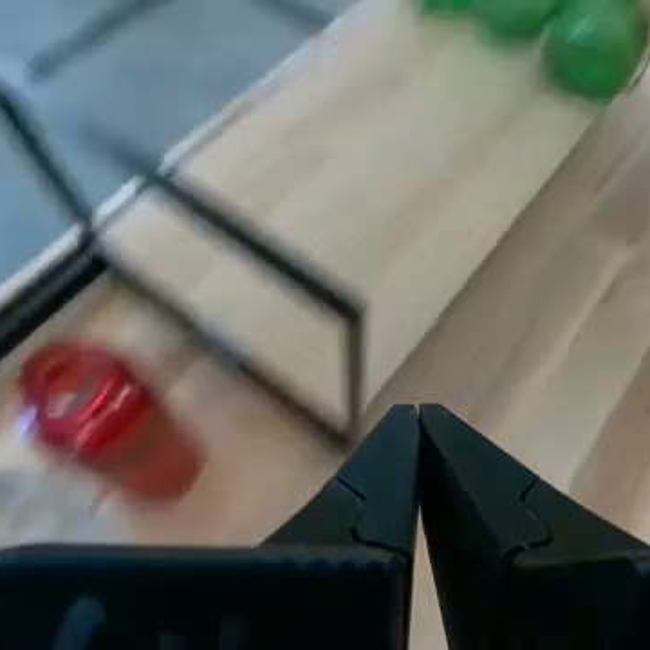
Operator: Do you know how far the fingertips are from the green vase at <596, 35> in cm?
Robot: The gap is 38.7cm.
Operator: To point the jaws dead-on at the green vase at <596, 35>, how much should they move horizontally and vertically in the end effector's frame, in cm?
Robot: Shift 14.2cm right and 11.0cm up.
